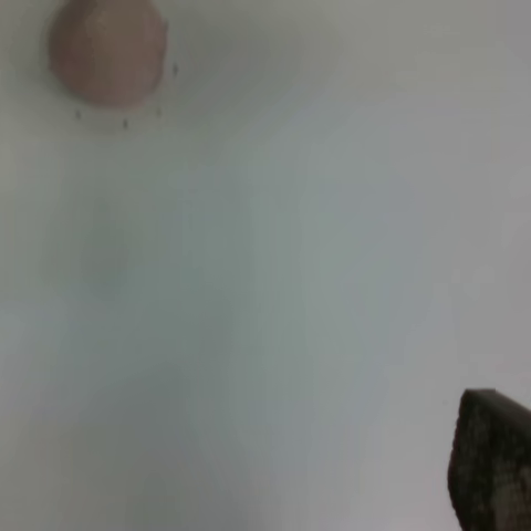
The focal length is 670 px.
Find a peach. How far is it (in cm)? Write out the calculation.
Location: (107, 50)
Edge pixels: (48, 54), (166, 54)
Apparent span = 166 - 48 = 118 px
True span: about 6.7 cm
Distance = focal length * true span / apparent span = 670 * 6.7 / 118 = 38.0 cm
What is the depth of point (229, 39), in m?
0.41
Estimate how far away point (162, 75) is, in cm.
40.8
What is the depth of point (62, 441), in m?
0.35
